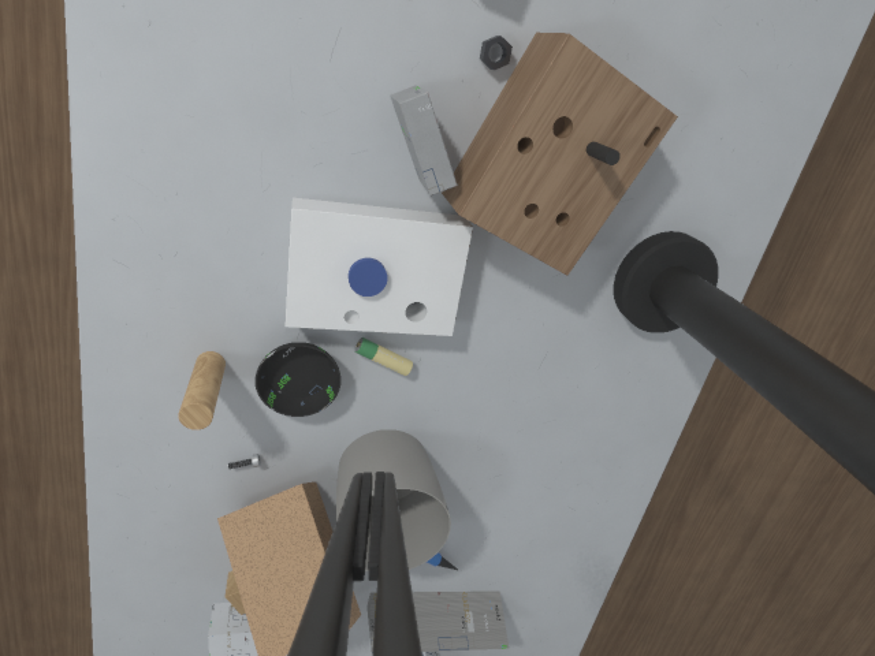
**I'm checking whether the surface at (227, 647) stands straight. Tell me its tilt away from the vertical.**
90 deg

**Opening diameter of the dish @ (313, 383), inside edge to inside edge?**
0.066 m

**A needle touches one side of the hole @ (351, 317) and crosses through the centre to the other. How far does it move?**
0.012 m

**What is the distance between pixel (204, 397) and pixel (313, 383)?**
0.103 m

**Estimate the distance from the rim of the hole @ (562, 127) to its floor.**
0.015 m

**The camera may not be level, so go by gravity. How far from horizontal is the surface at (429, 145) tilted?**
0 deg

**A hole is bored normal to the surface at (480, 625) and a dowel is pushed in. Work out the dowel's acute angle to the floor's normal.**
68 deg

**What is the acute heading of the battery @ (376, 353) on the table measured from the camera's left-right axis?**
34 deg

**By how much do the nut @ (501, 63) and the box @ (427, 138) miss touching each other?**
0.049 m

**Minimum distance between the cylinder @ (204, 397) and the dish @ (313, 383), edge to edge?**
0.025 m

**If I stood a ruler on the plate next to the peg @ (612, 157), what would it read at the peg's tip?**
0.030 m

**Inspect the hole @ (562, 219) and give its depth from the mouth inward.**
0.016 m

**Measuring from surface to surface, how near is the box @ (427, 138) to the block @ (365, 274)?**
0.024 m

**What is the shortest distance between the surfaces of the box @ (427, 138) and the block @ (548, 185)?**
0.008 m

